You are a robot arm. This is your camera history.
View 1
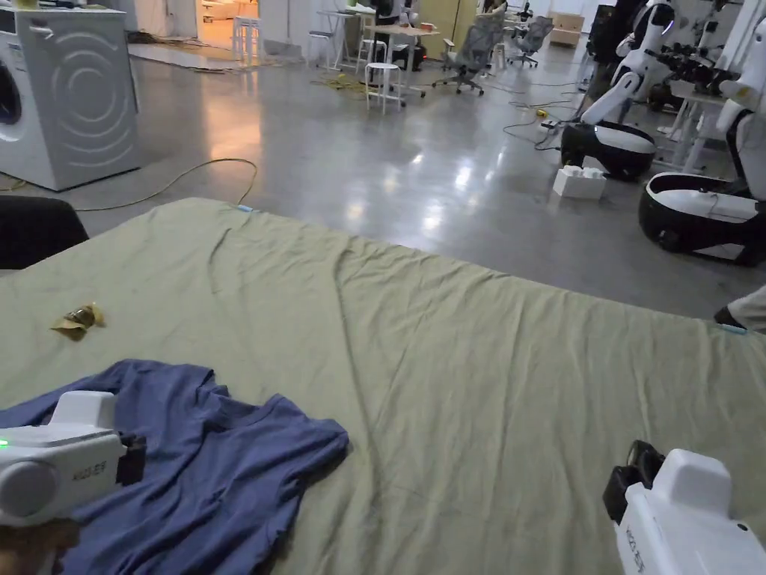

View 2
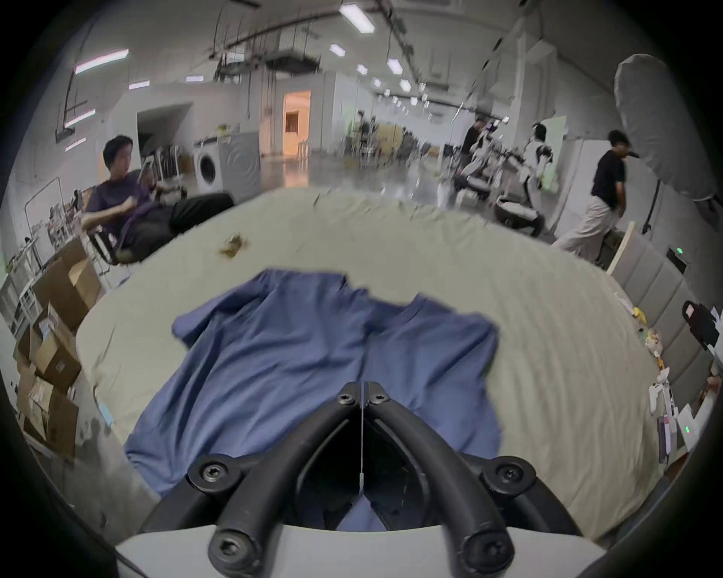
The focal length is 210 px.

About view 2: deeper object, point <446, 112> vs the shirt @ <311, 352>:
point <446, 112>
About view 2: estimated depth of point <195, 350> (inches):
8.9
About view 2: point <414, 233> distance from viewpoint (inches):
24.4
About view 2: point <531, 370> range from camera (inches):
10.8
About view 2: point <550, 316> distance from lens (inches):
15.3
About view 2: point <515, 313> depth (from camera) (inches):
15.1
